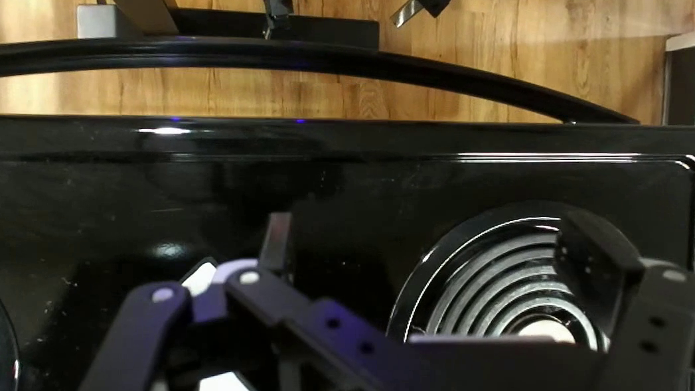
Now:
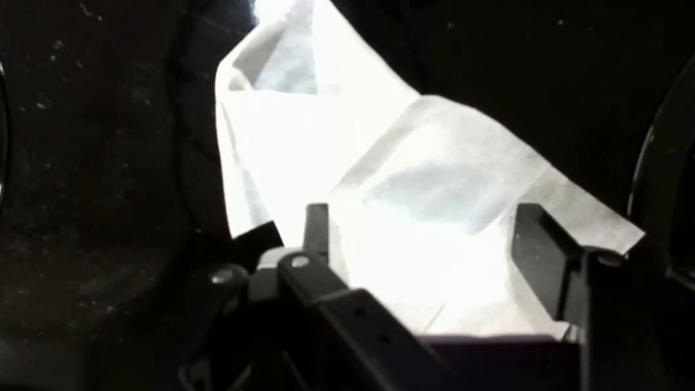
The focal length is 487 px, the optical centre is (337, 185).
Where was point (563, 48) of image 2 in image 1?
[347, 272]
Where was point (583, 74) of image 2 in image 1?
[358, 285]
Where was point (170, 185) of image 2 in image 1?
hidden
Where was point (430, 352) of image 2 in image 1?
on the gripper
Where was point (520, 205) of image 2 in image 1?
hidden
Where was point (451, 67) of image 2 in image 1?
hidden
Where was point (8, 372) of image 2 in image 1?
out of view
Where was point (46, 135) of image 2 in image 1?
[44, 356]
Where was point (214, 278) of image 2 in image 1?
on the gripper
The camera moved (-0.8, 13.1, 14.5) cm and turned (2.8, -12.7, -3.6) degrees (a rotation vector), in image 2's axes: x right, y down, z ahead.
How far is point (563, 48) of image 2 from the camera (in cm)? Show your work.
Same point in image 1: (347, 272)
Lens distortion: small
Without the rotation = (347, 272) rotated by (-2.8, 12.7, 3.6) degrees = (451, 304)
Disparity in y = 304 - 48 = 256 px
Pixels from centre = 304 - 185 = 119 px
Depth = (focal length × move down - pixels from centre × move ahead) / disparity = (487 × 13.1 - 119 × 14.5) / 256 = (6379.7 - 1725.5) / 256 = 4654.2 / 256 = 18.2 cm
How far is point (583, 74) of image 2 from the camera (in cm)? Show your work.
Same point in image 1: (358, 285)
Lens distortion: small
Without the rotation = (358, 285) rotated by (-2.8, 12.7, 3.6) degrees = (462, 319)
Disparity in y = 319 - 74 = 245 px
Pixels from centre = 319 - 185 = 134 px
Depth = (focal length × move down - pixels from centre × move ahead) / disparity = (487 × 13.1 - 134 × 14.5) / 245 = (6379.7 - 1943) / 245 = 4436.7 / 245 = 18.1 cm
